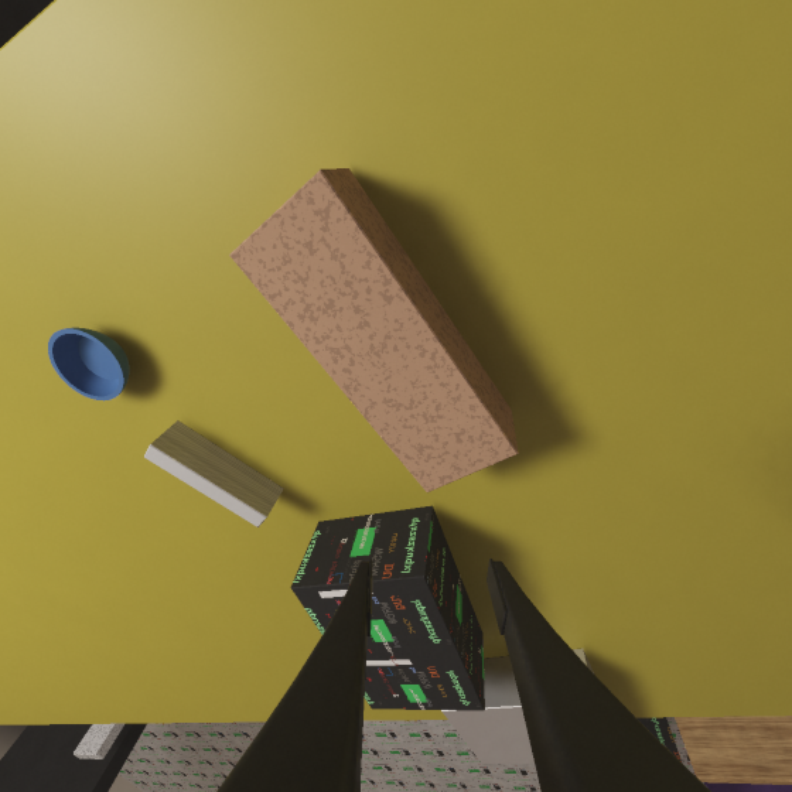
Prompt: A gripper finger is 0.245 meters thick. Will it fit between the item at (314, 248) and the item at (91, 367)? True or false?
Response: false

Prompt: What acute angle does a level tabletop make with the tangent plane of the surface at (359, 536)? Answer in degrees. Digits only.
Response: 90

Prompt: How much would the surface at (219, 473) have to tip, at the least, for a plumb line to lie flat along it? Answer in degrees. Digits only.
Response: 0

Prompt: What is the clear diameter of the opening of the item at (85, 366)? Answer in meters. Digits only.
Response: 0.053

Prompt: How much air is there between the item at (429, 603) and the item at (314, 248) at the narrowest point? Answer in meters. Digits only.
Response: 0.061

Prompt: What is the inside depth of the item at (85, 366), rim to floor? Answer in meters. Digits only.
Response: 0.015

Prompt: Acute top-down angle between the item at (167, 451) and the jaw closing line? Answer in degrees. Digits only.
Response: 36

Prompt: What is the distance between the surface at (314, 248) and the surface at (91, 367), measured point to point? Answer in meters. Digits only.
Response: 0.246

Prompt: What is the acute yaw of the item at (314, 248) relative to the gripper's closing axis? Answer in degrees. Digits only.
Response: 53

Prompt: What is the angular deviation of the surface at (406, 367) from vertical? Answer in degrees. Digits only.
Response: 90

